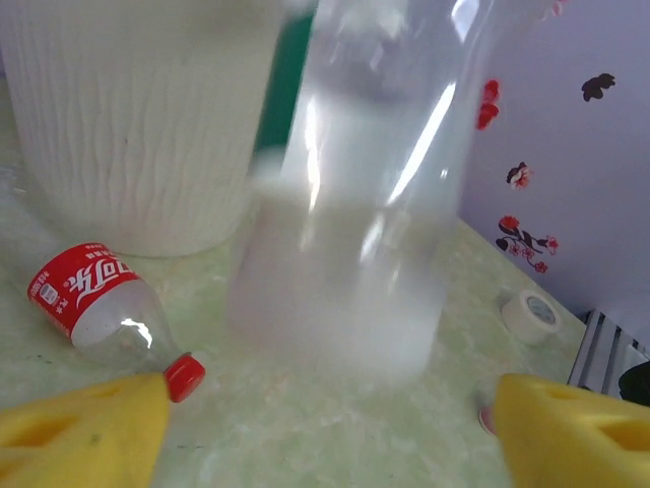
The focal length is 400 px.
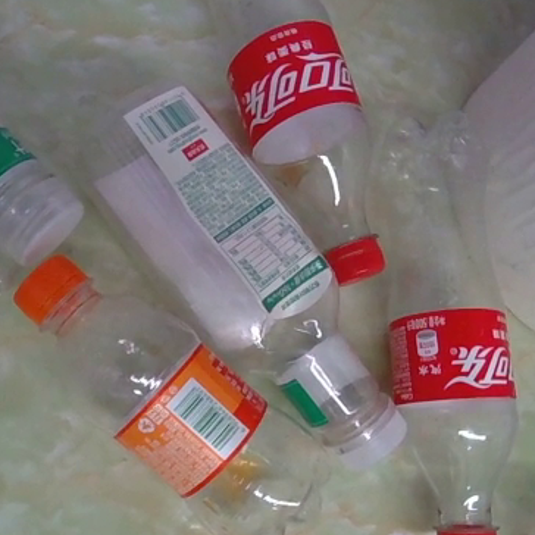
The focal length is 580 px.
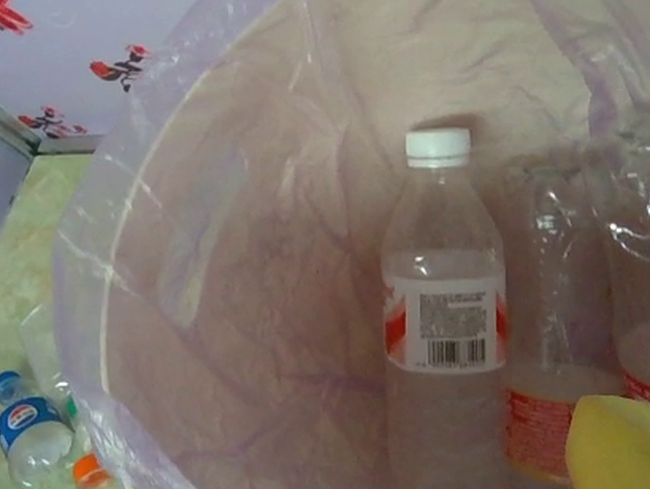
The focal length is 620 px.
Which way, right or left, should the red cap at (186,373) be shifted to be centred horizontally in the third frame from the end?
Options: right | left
right
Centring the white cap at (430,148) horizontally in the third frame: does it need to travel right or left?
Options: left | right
left
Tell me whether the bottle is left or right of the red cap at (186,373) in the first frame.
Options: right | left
left
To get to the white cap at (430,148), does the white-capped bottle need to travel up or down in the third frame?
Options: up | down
up
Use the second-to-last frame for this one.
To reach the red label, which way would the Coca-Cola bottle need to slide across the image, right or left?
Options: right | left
right
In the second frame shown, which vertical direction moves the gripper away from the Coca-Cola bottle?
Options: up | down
down
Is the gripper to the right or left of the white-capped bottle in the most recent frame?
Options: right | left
left
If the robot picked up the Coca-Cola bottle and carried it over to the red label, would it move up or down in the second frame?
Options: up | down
down
